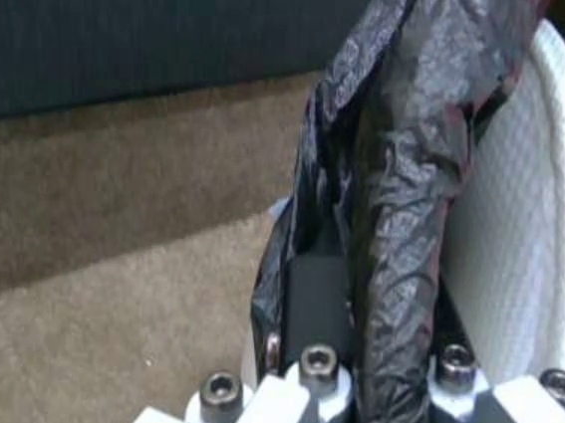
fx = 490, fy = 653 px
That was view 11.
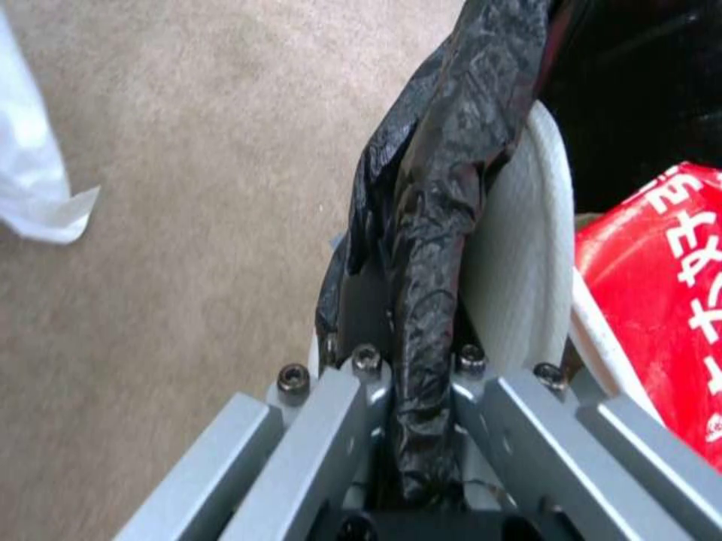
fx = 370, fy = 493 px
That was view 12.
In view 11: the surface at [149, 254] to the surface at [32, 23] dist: 10 in
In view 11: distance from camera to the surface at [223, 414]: 4 in
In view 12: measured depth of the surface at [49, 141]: 14 in
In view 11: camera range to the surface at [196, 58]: 13 in
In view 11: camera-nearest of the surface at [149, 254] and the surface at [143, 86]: the surface at [143, 86]
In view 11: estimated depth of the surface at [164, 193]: 21 in
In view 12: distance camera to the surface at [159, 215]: 19 in
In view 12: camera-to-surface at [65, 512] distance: 13 in
